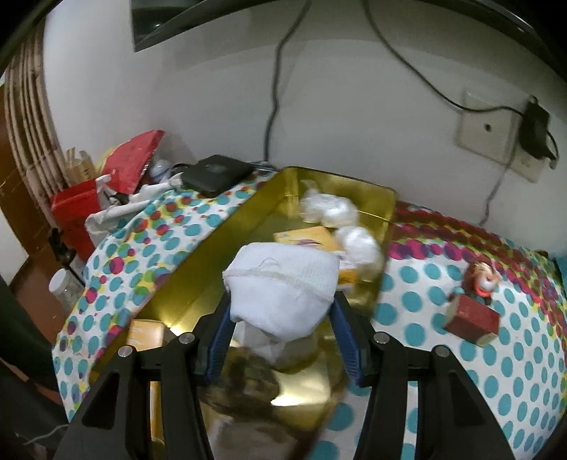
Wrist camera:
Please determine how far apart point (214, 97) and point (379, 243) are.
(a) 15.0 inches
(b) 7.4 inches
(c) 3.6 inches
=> (a)
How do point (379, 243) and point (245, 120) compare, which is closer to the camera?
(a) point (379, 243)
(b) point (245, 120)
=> (a)
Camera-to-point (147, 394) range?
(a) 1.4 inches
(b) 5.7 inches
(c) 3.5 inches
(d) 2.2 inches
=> (d)
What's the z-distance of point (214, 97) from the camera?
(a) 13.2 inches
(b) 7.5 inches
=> (a)
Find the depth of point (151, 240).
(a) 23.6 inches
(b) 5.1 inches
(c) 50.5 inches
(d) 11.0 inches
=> (d)
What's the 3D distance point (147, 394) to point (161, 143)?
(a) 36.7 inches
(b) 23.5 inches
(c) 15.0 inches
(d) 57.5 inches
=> (b)
